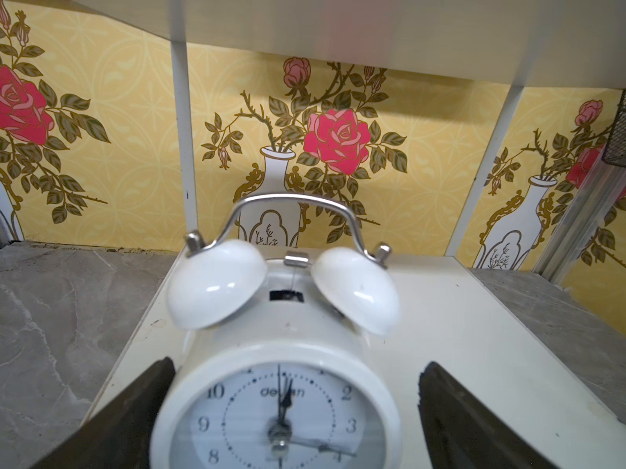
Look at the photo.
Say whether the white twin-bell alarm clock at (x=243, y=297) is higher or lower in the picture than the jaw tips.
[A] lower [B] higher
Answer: B
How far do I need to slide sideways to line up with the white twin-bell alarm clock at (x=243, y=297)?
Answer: 1.4 cm to the left
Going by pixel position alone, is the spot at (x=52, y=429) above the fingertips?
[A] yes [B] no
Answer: B
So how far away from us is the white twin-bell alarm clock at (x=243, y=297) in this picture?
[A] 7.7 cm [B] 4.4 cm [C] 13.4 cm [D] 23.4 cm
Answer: A
